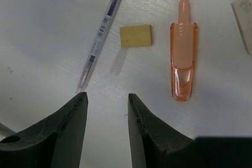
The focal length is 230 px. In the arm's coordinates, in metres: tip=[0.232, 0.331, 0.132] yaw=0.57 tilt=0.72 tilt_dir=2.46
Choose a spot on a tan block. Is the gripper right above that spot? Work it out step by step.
Tan block: at (135, 36)
Where the gripper would land: (138, 67)
Offset right in the picture ≈ -0.002 m
Offset up in the picture ≈ 0.034 m
Picture right, in the arm's axes = (cos(yaw), sin(yaw)) = (cos(0.57), sin(0.57)) = (0.842, 0.540)
Picture up, in the arm's axes = (-sin(yaw), cos(yaw)) = (-0.540, 0.842)
Move = offset right × picture right + offset up × picture up = -0.002 × (0.842, 0.540) + 0.034 × (-0.540, 0.842) = (-0.020, 0.028) m
New position = tip + move = (0.232, 0.331) + (-0.020, 0.028) = (0.212, 0.359) m
Length of the move = √((-0.020)² + 0.028²) = 0.034 m
Lined up (within 0.02 m)? 0.034 ≥ 0.02, so no
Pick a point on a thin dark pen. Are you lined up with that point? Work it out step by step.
Thin dark pen: at (101, 33)
Where the gripper would land: (138, 67)
Offset right in the picture ≈ -0.041 m
Offset up in the picture ≈ 0.037 m
Picture right, in the arm's axes = (cos(yaw), sin(yaw)) = (cos(0.57), sin(0.57)) = (0.842, 0.540)
Picture up, in the arm's axes = (-sin(yaw), cos(yaw)) = (-0.540, 0.842)
Move = offset right × picture right + offset up × picture up = -0.041 × (0.842, 0.540) + 0.037 × (-0.540, 0.842) = (-0.055, 0.009) m
New position = tip + move = (0.232, 0.331) + (-0.055, 0.009) = (0.177, 0.340) m
Length of the move = √((-0.055)² + 0.009²) = 0.056 m
Lined up (within 0.02 m)? 0.056 ≥ 0.02, so no
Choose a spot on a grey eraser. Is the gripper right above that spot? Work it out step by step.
Grey eraser: at (250, 25)
Where the gripper would land: (138, 67)
Offset right in the picture ≈ 0.108 m
Offset up in the picture ≈ 0.047 m
Picture right, in the arm's axes = (cos(yaw), sin(yaw)) = (cos(0.57), sin(0.57)) = (0.842, 0.540)
Picture up, in the arm's axes = (-sin(yaw), cos(yaw)) = (-0.540, 0.842)
Move = offset right × picture right + offset up × picture up = 0.108 × (0.842, 0.540) + 0.047 × (-0.540, 0.842) = (0.066, 0.098) m
New position = tip + move = (0.232, 0.331) + (0.066, 0.098) = (0.298, 0.429) m
Length of the move = √(0.066² + 0.098²) = 0.118 m
Lined up (within 0.02 m)? 0.118 ≥ 0.02, so no
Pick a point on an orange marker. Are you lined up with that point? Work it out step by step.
Orange marker: at (183, 48)
Where the gripper would land: (138, 67)
Offset right in the picture ≈ 0.048 m
Offset up in the picture ≈ 0.024 m
Picture right, in the arm's axes = (cos(yaw), sin(yaw)) = (cos(0.57), sin(0.57)) = (0.842, 0.540)
Picture up, in the arm's axes = (-sin(yaw), cos(yaw)) = (-0.540, 0.842)
Move = offset right × picture right + offset up × picture up = 0.048 × (0.842, 0.540) + 0.024 × (-0.540, 0.842) = (0.027, 0.046) m
New position = tip + move = (0.232, 0.331) + (0.027, 0.046) = (0.259, 0.377) m
Length of the move = √(0.027² + 0.046²) = 0.053 m
Lined up (within 0.02 m)? 0.053 ≥ 0.02, so no
